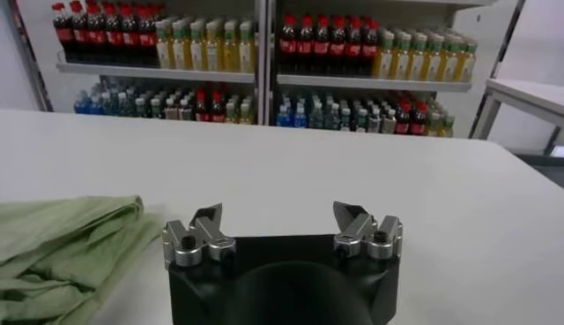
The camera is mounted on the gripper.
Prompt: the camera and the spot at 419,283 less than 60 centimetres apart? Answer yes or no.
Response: Yes.

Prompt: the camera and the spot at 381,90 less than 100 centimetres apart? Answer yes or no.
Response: No.

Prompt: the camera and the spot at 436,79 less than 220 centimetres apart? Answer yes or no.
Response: Yes.

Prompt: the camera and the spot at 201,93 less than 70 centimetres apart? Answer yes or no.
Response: No.

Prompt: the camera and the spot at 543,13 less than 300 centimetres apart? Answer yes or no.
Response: Yes.

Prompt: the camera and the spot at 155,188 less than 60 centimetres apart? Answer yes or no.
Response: Yes.

